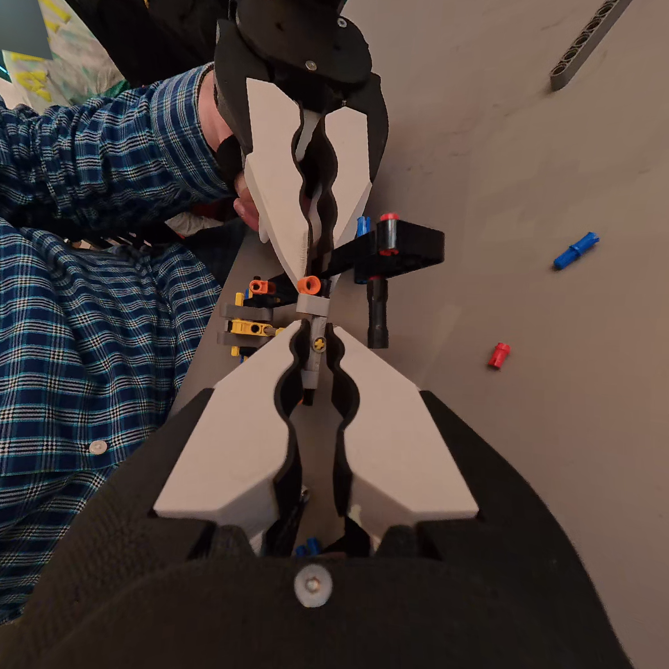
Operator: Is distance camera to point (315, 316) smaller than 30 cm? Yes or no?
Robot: yes
